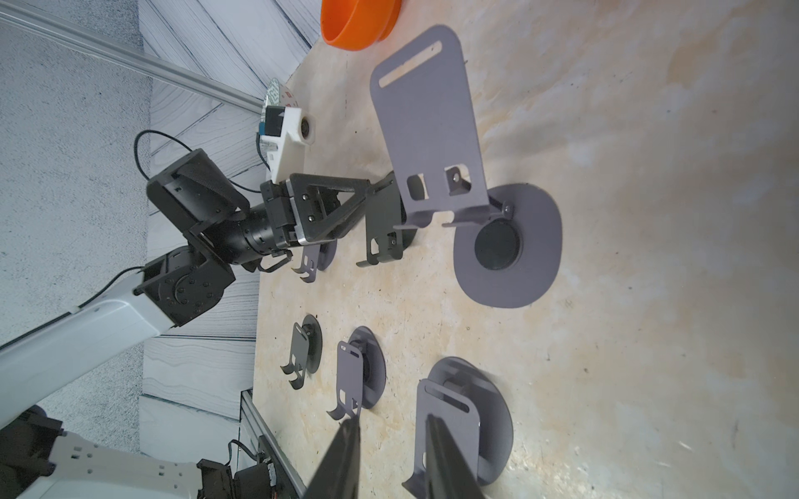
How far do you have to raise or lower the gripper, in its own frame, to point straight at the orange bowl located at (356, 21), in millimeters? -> 167 mm up.
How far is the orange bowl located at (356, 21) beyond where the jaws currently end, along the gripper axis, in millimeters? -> Approximately 290 mm.
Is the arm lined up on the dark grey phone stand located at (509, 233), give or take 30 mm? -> No.
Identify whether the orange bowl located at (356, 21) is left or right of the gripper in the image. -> Left.
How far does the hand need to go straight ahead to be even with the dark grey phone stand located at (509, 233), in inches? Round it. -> Approximately 5 in.
